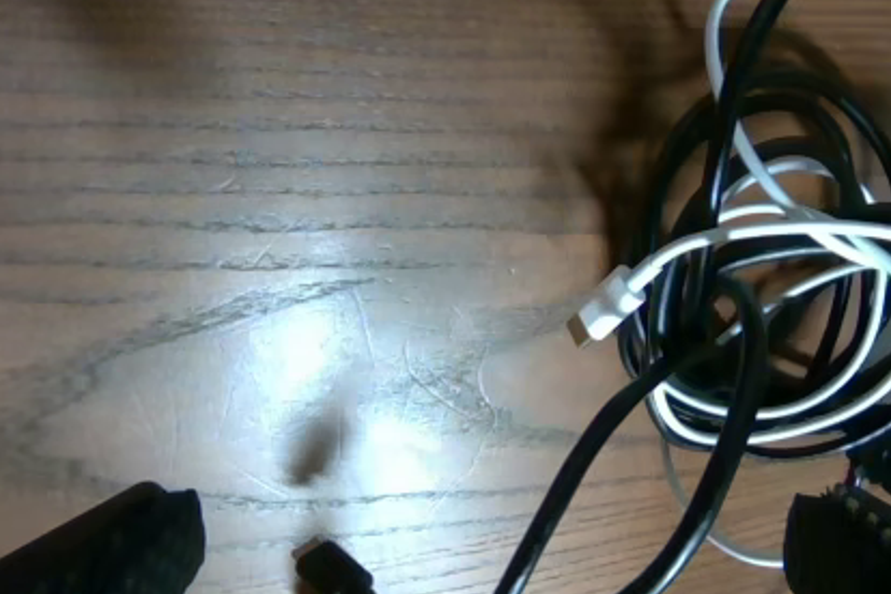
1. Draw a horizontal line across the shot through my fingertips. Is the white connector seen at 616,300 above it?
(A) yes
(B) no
(A)
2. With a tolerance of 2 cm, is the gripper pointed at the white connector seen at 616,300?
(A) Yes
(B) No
(B)
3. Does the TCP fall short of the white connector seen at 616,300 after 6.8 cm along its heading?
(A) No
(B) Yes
(B)
